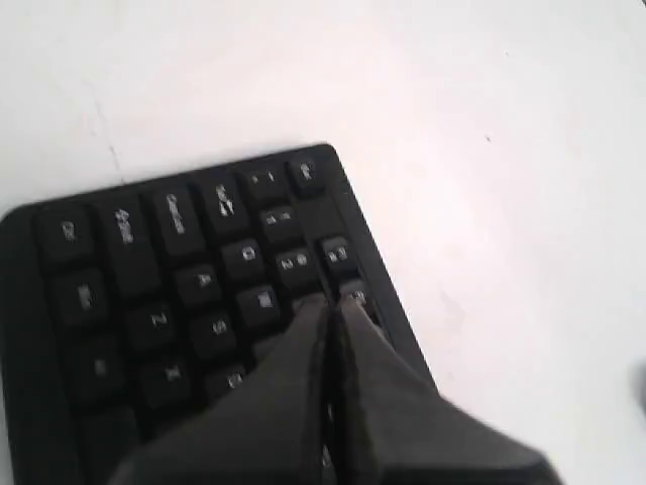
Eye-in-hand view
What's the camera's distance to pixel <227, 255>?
Close to 19.2 centimeters.
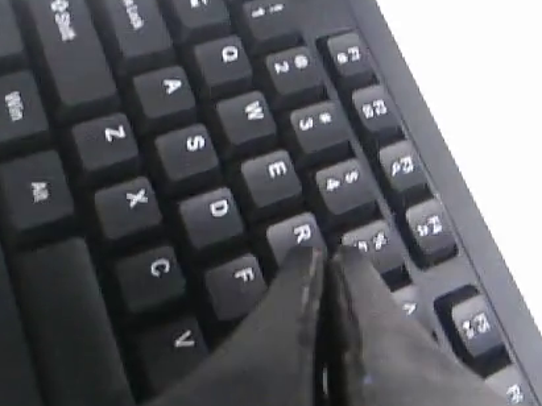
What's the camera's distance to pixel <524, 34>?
Close to 24.1 centimeters.
